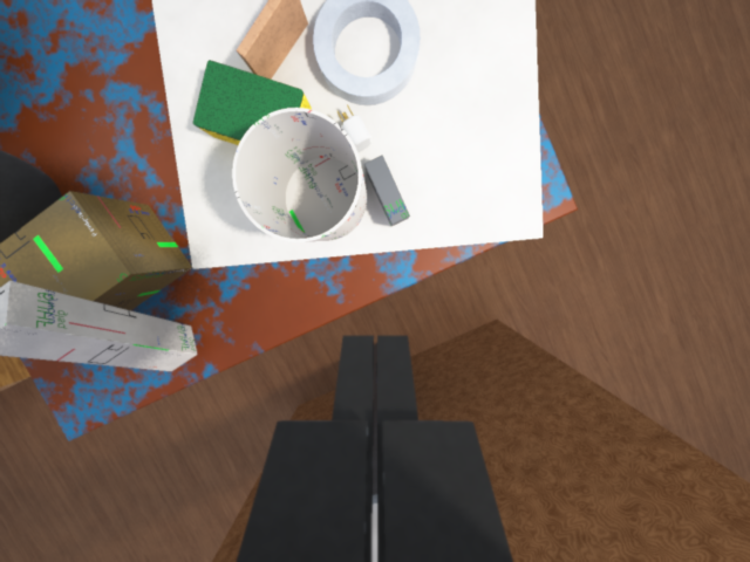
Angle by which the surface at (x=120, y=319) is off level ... 90 degrees
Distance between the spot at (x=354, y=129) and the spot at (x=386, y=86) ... 6 centimeters
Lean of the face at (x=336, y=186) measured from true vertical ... 90 degrees
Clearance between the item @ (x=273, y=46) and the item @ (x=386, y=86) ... 2 centimeters
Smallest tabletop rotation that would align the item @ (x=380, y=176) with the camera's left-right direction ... 65 degrees
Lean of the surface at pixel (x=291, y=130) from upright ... 1 degree
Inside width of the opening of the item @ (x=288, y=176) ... 10 centimeters
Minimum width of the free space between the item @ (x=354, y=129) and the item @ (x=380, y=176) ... 2 centimeters
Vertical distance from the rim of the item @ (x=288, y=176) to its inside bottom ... 12 centimeters
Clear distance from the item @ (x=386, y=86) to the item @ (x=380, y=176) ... 7 centimeters
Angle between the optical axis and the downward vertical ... 7 degrees
